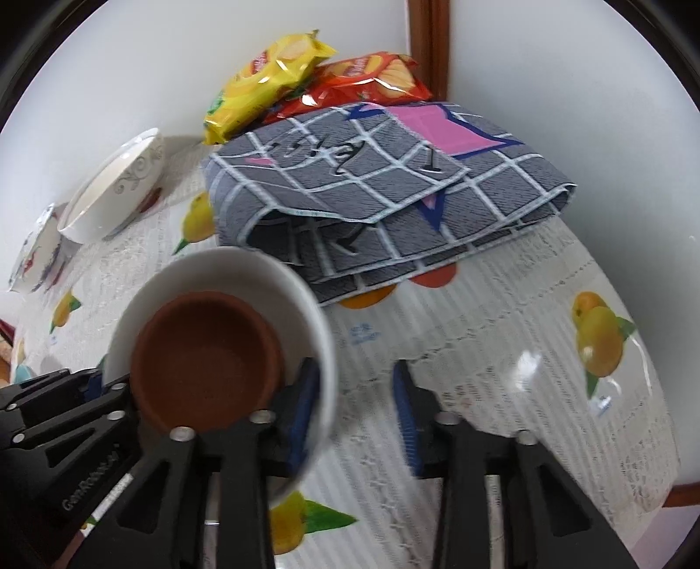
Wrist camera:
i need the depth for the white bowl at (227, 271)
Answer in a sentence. Measured from the camera, the white bowl at (227, 271) is 12.0 centimeters away.
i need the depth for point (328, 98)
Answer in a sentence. Measured from the camera, point (328, 98) is 24.3 centimeters away.
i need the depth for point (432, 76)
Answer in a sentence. Measured from the camera, point (432, 76) is 35.2 centimeters away.
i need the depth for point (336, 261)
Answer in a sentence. Measured from the camera, point (336, 261) is 15.0 centimeters away.
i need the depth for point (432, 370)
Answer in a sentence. Measured from the camera, point (432, 370) is 14.0 centimeters away.
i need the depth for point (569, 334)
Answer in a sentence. Measured from the camera, point (569, 334) is 13.8 centimeters away.
